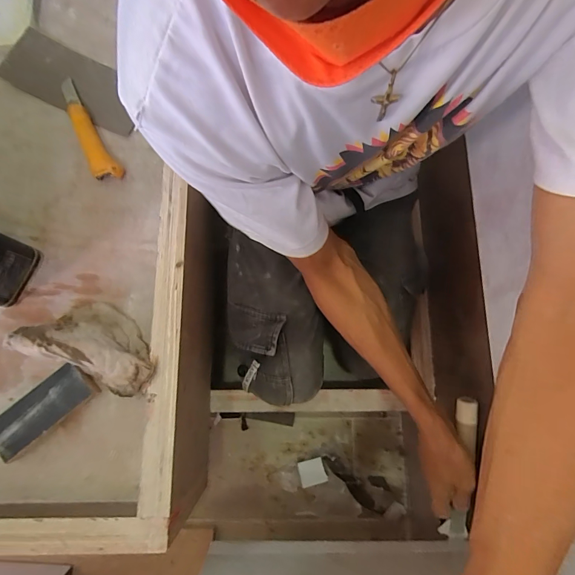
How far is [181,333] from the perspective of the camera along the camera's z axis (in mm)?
423

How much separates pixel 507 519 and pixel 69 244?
0.56m

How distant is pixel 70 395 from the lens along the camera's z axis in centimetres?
42.6

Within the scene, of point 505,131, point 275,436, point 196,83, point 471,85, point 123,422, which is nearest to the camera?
point 196,83

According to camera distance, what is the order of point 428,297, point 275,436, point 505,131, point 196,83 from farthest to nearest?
point 275,436 → point 428,297 → point 505,131 → point 196,83

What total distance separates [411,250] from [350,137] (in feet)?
1.20

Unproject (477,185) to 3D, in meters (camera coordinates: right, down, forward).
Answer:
(0.235, -0.126, 0.435)

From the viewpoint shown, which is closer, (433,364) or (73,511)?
(73,511)

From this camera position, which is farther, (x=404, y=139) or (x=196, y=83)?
(x=404, y=139)

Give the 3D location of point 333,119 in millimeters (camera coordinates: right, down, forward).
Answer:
(32, -118, 246)

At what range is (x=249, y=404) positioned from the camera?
600 mm

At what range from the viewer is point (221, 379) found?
79.8 centimetres

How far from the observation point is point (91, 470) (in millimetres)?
432

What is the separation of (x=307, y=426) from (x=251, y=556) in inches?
14.11

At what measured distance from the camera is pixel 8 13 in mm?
577

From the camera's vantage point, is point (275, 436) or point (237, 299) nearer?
point (237, 299)

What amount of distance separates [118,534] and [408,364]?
377 mm

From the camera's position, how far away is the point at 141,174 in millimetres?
513

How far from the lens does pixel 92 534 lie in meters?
0.37

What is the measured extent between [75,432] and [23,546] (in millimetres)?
116

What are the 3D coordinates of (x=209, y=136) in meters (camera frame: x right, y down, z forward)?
(-0.054, -0.103, 0.240)

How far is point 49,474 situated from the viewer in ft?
1.42

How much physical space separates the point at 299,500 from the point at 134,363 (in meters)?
0.53
